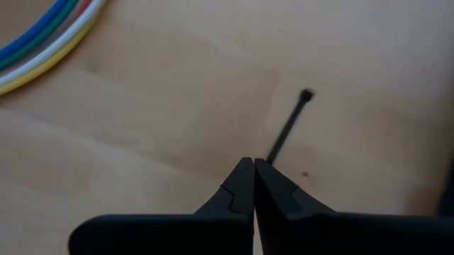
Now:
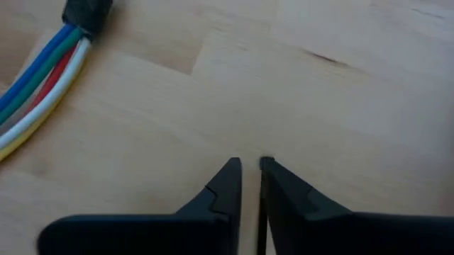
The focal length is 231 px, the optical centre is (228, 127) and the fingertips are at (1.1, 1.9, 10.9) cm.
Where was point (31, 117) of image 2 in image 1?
[79, 24]
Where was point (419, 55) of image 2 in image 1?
out of view
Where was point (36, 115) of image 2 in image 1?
[84, 21]
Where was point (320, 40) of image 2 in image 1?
out of view
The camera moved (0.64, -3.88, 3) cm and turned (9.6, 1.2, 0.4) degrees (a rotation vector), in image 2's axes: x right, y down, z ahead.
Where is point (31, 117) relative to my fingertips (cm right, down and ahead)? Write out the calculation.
Same point in image 1: (79, 24)
Lens distortion: small
Without the rotation = (79, 24) rotated by (-9.6, -1.2, -0.4) degrees = (80, 68)
Disparity in x = 80 − 31 = 49 px
Pixels from centre = 80 − 228 = -148 px
Depth = (focal length × move right − pixels from centre × move ahead) / disparity = (231 × 0.64 − (-148) × 3) / 49 = (147.84 − (-444)) / 49 = 591.84 / 49 = 12.1 cm
Right of the camera ≈ -10.5 cm
Down from the camera ≈ -0.5 cm
Offset = (right, down, depth) − fingertips = (-10.5, -0.5, 12.1) − (1.1, 1.9, 10.9) = (-11.6, -2.4, 1.2) cm
Is that point where the fingertips would close? no
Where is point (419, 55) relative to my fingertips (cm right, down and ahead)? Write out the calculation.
Same point in image 1: out of view, so can't triangulate
Estimated depth ≈ 14.9 cm
Right of the camera ≈ 12.5 cm
Down from the camera ≈ -4.7 cm
Offset = (right, down, depth) − fingertips = (12.5, -4.7, 14.9) − (1.1, 1.9, 10.9) = (11.4, -6.6, 4.0) cm
Is that point where the fingertips would close? no
